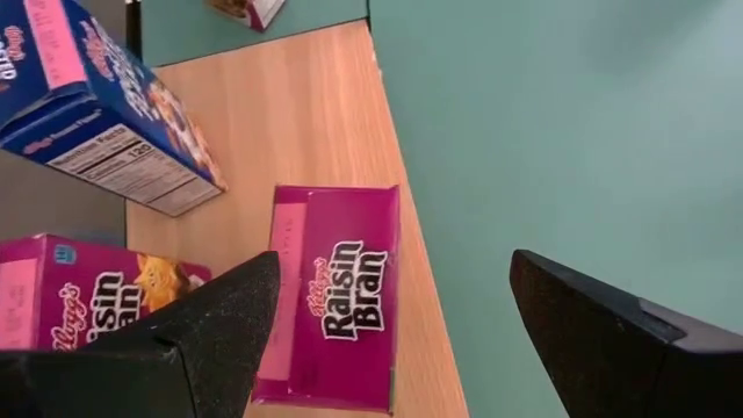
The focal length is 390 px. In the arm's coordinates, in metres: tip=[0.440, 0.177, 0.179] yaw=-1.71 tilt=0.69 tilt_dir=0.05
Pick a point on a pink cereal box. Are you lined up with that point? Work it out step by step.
Pink cereal box: pixel (329, 354)
Where the gripper would land if it went straight down: (421, 305)
Error right in the picture ≈ -0.024 m
Error up in the picture ≈ -0.023 m
Picture right, in the arm's axes = (cos(yaw), sin(yaw)) = (cos(-1.71), sin(-1.71)) = (-0.139, -0.990)
Picture up, in the arm's axes = (-sin(yaw), cos(yaw)) = (0.990, -0.139)
Move = error right * picture right + error up * picture up = -0.024 * (-0.139, -0.990) + (-0.023) * (0.990, -0.139) = (-0.019, 0.027) m
New position = tip + move = (0.440, 0.177) + (-0.019, 0.027) = (0.421, 0.204) m
Length of the move = sqrt((-0.019)^2 + 0.027^2) = 0.033 m
Lined up (within 0.02 m)? 0.033 >= 0.02, so no
